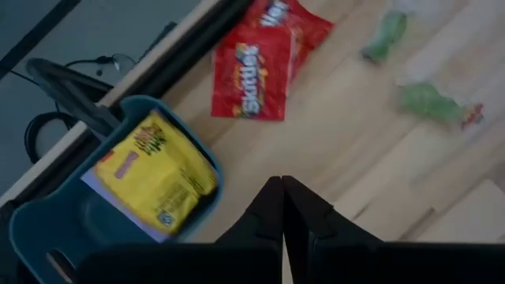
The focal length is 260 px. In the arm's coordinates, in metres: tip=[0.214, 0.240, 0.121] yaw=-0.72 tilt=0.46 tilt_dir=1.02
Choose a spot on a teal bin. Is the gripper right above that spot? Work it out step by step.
Teal bin: pixel (47, 229)
Going straight down, the gripper lands at: (277, 179)
Error right in the picture ≈ -0.188 m
Error up in the picture ≈ -0.040 m
Picture right, in the arm's axes = (cos(yaw), sin(yaw)) = (cos(-0.72), sin(-0.72)) = (0.752, -0.659)
Picture up, in the arm's axes = (-sin(yaw), cos(yaw)) = (0.659, 0.752)
Move = error right × picture right + error up × picture up = -0.188 × (0.752, -0.659) + (-0.040) × (0.659, 0.752) = (-0.168, 0.094) m
Goal = tip + move = (0.214, 0.240) + (-0.168, 0.094) = (0.046, 0.334) m
Length of the move = √((-0.168)² + 0.094²) = 0.193 m
Lined up (within 0.02 m)? 0.193 ≥ 0.02, so no
